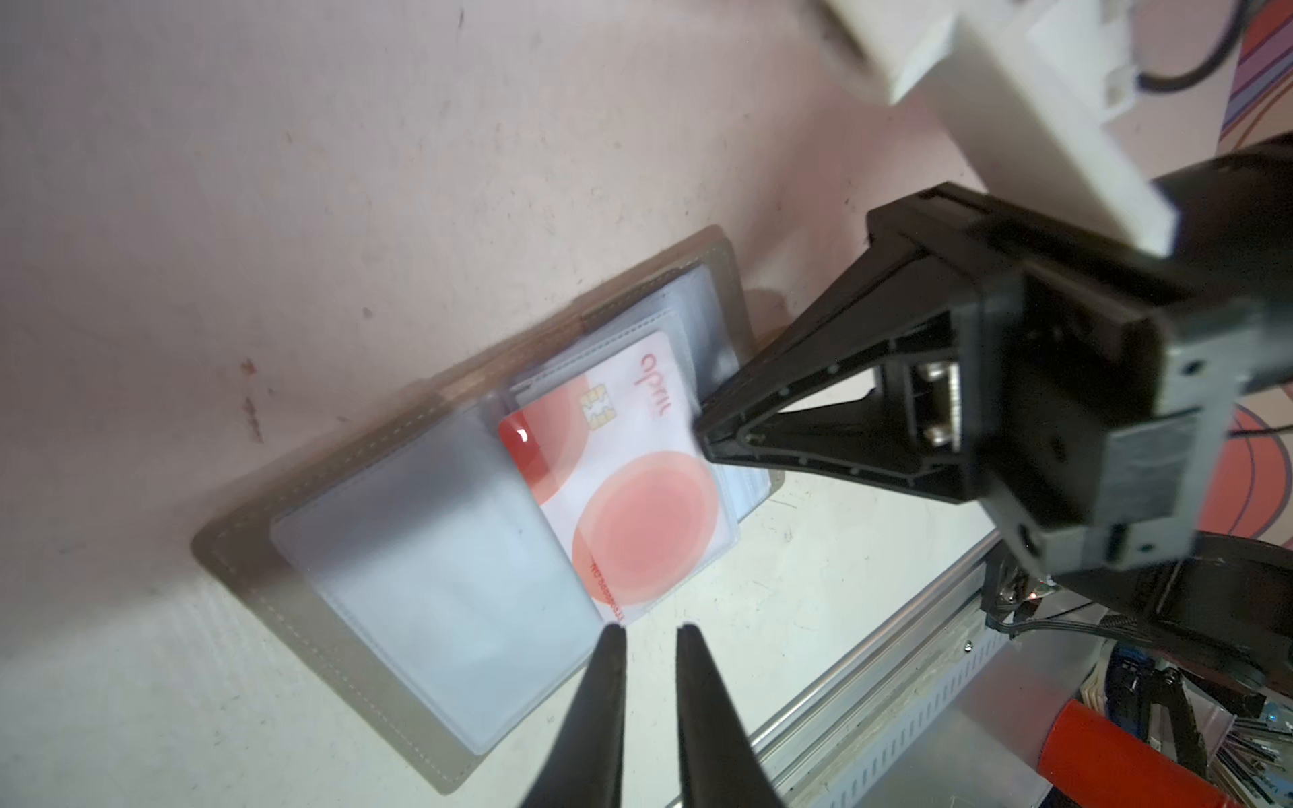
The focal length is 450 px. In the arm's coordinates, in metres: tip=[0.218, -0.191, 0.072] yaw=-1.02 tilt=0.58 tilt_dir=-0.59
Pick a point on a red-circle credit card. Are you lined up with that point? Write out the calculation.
Red-circle credit card: pixel (630, 490)
Going straight down, the gripper lands at: (553, 535)
Error right in the picture ≈ 0.025 m
Error up in the picture ≈ 0.009 m
Picture right, in the arm's axes = (cos(yaw), sin(yaw)) = (cos(-1.02), sin(-1.02)) = (0.523, -0.852)
Picture up, in the arm's axes = (-sin(yaw), cos(yaw)) = (0.852, 0.523)
Move = error right * picture right + error up * picture up = 0.025 * (0.523, -0.852) + 0.009 * (0.852, 0.523) = (0.021, -0.017) m
New position = tip + move = (0.218, -0.191) + (0.021, -0.017) = (0.239, -0.208) m
Distance to move = sqrt(0.021^2 + (-0.017)^2) = 0.027 m
Lined up (within 0.02 m)? 0.027 >= 0.02, so no
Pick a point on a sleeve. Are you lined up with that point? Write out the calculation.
Sleeve: pixel (699, 335)
Going straight down, the gripper lands at: (553, 535)
Error right in the picture ≈ 0.052 m
Error up in the picture ≈ 0.055 m
Picture right, in the arm's axes = (cos(yaw), sin(yaw)) = (cos(-1.02), sin(-1.02)) = (0.523, -0.852)
Picture up, in the arm's axes = (-sin(yaw), cos(yaw)) = (0.852, 0.523)
Move = error right * picture right + error up * picture up = 0.052 * (0.523, -0.852) + 0.055 * (0.852, 0.523) = (0.074, -0.016) m
New position = tip + move = (0.218, -0.191) + (0.074, -0.016) = (0.292, -0.207) m
Distance to move = sqrt(0.074^2 + (-0.016)^2) = 0.076 m
Lined up (within 0.02 m)? 0.076 >= 0.02, so no
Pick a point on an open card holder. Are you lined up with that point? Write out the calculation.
Open card holder: pixel (238, 559)
Going straight down, the gripper lands at: (553, 535)
Error right in the picture ≈ -0.074 m
Error up in the picture ≈ 0.011 m, ignoring height (the point only appears below the landing spot because of the viewpoint)
Picture right, in the arm's axes = (cos(yaw), sin(yaw)) = (cos(-1.02), sin(-1.02)) = (0.523, -0.852)
Picture up, in the arm's axes = (-sin(yaw), cos(yaw)) = (0.852, 0.523)
Move = error right * picture right + error up * picture up = -0.074 * (0.523, -0.852) + 0.011 * (0.852, 0.523) = (-0.029, 0.069) m
New position = tip + move = (0.218, -0.191) + (-0.029, 0.069) = (0.189, -0.122) m
Distance to move = sqrt((-0.029)^2 + 0.069^2) = 0.075 m
Lined up (within 0.02 m)? 0.075 >= 0.02, so no
